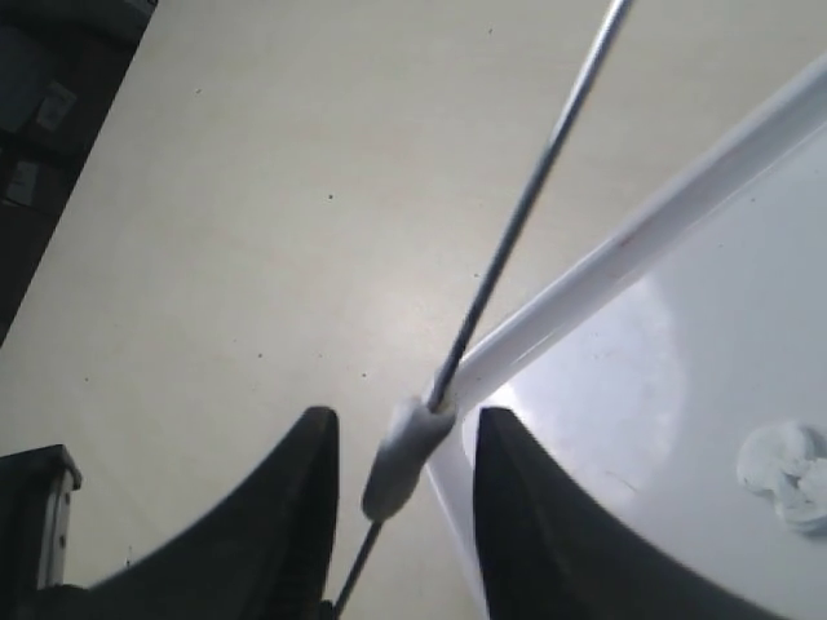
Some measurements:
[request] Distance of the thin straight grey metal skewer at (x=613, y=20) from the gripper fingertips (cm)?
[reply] It measures 23.8 centimeters.
